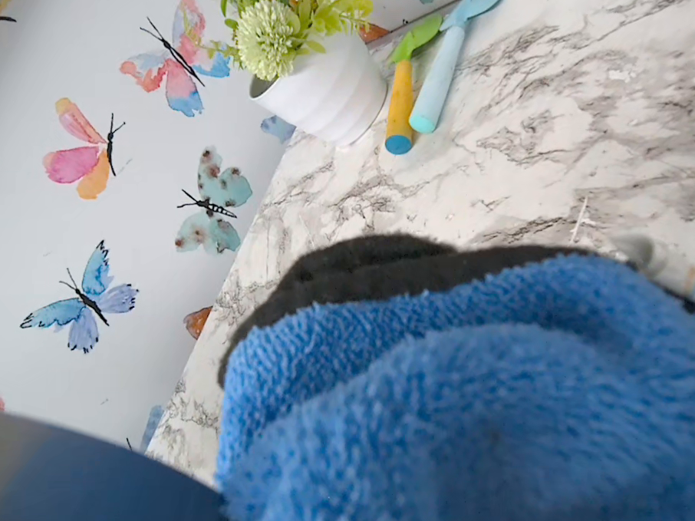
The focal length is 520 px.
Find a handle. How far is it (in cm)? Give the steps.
Pixel: (440, 74)
Edges: (419, 131), (457, 26)
Apparent span = √((457 − 419)² + (131 − 26)²) = 112 px
Physical span ≈ 10.9 cm
Distance from the camera = focal length × physical span / apparent span = 520 × 10.9 / 112 = 50.6 cm
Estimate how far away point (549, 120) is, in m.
0.369
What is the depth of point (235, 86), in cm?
76.7
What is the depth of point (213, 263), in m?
0.780
